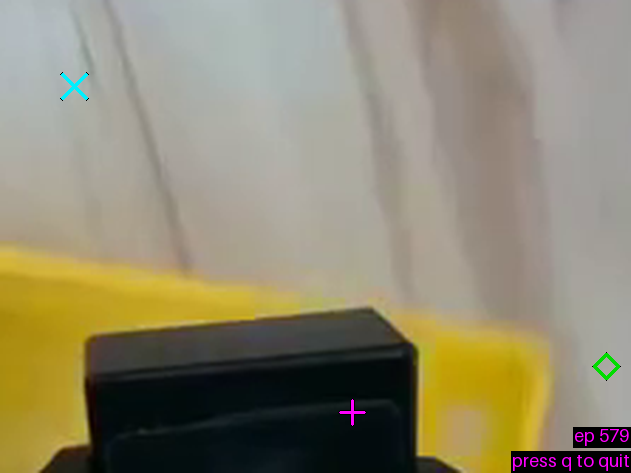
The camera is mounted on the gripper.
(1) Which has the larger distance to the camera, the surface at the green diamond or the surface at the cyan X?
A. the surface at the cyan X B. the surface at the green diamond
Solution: B. the surface at the green diamond
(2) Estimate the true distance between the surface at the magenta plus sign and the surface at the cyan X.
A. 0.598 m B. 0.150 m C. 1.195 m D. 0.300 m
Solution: B. 0.150 m
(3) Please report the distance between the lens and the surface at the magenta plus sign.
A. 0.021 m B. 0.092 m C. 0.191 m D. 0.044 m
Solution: B. 0.092 m
